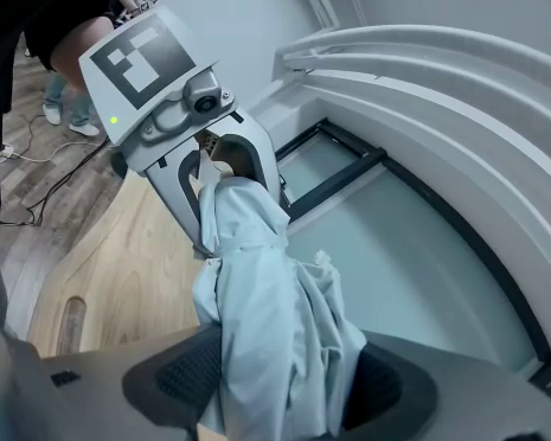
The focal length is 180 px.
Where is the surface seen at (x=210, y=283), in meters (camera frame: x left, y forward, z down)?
(0.038, 0.096, 0.036)

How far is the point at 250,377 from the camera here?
6.2 centimetres

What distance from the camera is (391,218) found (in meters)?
0.991

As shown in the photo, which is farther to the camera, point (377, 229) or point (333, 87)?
point (333, 87)

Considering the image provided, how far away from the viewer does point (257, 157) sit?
0.161 meters

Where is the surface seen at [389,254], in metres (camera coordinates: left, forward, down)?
(-0.647, 0.901, 0.178)

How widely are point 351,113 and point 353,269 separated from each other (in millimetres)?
1163

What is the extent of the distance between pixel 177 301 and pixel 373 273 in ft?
3.142

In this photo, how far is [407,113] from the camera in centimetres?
92.5

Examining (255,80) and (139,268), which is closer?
(139,268)

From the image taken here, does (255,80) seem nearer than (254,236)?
No

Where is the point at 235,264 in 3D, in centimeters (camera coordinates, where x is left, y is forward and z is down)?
(2.4, 10.2, 2.6)

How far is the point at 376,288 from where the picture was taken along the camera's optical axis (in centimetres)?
85.0

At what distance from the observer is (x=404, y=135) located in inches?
33.68

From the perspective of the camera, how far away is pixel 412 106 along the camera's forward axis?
857 millimetres

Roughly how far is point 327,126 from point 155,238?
1.816 m

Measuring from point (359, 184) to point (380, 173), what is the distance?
7.11 inches

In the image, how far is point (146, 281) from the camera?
0.315 metres

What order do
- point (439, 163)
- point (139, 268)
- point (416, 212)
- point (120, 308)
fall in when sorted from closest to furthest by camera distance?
point (120, 308), point (139, 268), point (439, 163), point (416, 212)

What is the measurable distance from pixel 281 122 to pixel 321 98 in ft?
1.457

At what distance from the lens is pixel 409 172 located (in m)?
1.017

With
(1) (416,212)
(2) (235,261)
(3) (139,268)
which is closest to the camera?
(2) (235,261)

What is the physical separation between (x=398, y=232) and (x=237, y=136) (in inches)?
42.89
